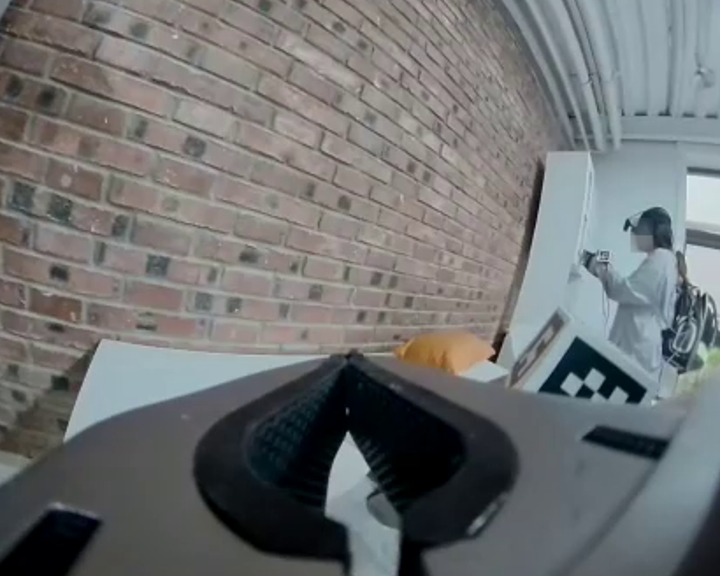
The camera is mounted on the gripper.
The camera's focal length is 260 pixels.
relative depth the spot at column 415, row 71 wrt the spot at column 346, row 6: 0.195m
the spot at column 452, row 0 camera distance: 0.622m
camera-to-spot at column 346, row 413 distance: 0.113m
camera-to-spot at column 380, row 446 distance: 0.094m
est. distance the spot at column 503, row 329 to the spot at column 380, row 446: 1.784m
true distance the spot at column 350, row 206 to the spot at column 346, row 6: 0.537m
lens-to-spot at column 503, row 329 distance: 1.622m
